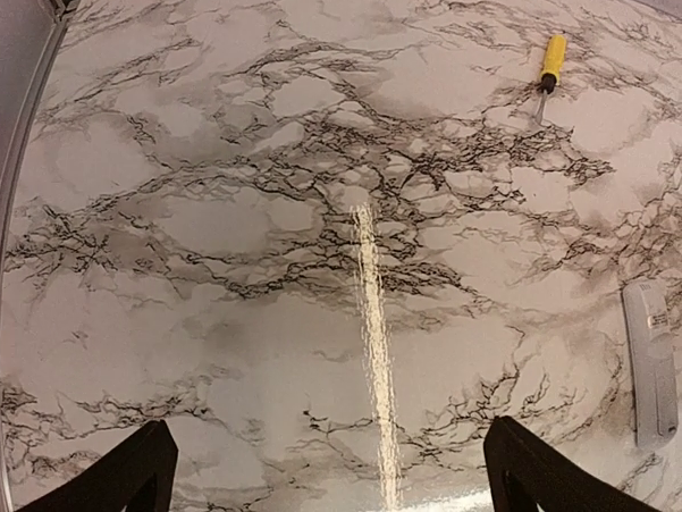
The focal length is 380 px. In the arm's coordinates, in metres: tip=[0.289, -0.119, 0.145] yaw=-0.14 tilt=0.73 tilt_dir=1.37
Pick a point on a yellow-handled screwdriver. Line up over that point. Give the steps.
Yellow-handled screwdriver: at (557, 45)
Spot straight below the gripper: (319, 401)
Error right in the image ≈ 0.248 m
Error up in the image ≈ 0.311 m
Image right, in the arm's axes = (cos(yaw), sin(yaw)) = (cos(-0.14), sin(-0.14)) = (0.990, -0.140)
Image up, in the arm's axes = (-sin(yaw), cos(yaw)) = (0.140, 0.990)
Move = error right * image right + error up * image up = 0.248 * (0.990, -0.140) + 0.311 * (0.140, 0.990) = (0.289, 0.273) m
Target = tip + move = (0.289, -0.119) + (0.289, 0.273) = (0.578, 0.154) m
Length of the move = sqrt(0.289^2 + 0.273^2) = 0.398 m
Lined up already (within 0.02 m)? 0.398 >= 0.02, so no
